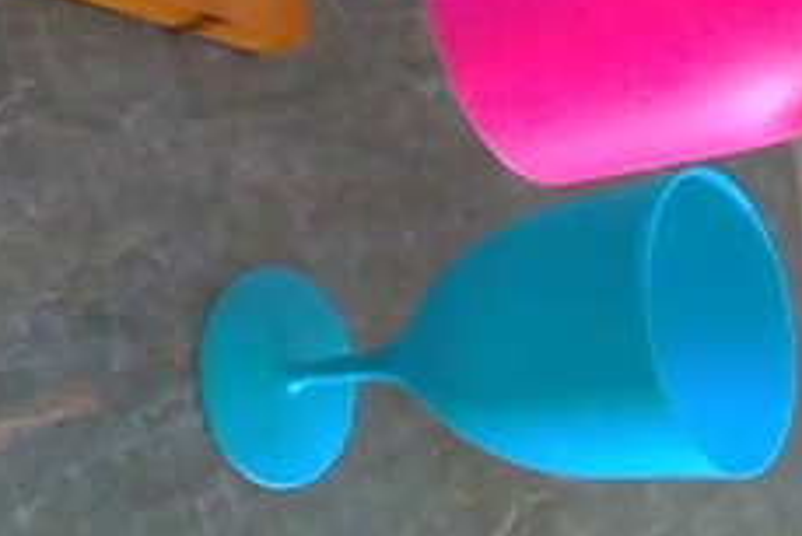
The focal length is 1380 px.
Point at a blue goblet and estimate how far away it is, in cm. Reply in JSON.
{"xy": [544, 348], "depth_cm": 35.9}
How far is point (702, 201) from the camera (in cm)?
38.4
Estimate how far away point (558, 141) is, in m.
0.28
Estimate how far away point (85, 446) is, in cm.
41.2
